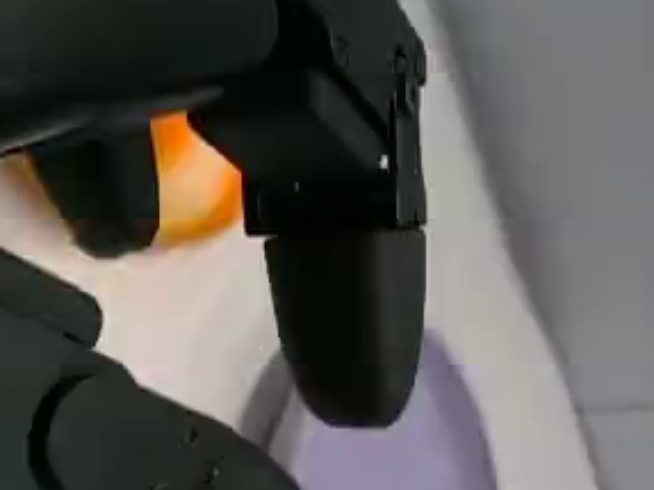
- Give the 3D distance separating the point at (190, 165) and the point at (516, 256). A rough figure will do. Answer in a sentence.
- I'd say 15 in.
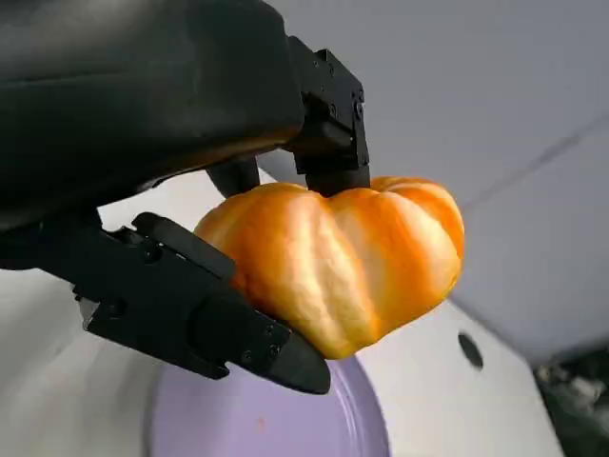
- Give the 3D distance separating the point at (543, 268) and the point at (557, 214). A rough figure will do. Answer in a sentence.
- I'd say 4 in.
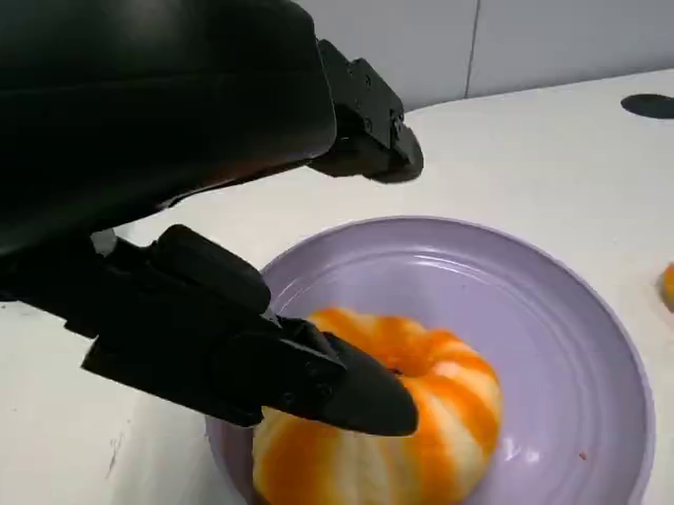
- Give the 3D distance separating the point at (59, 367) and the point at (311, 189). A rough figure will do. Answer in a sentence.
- I'd say 8 in.
